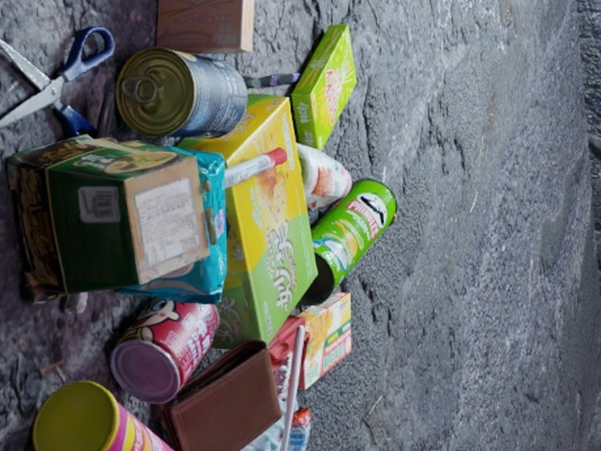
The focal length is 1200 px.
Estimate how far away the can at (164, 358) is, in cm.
104.1
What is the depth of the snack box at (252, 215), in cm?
117.9
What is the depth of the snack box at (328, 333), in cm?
143.0
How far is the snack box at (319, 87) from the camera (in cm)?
141.8
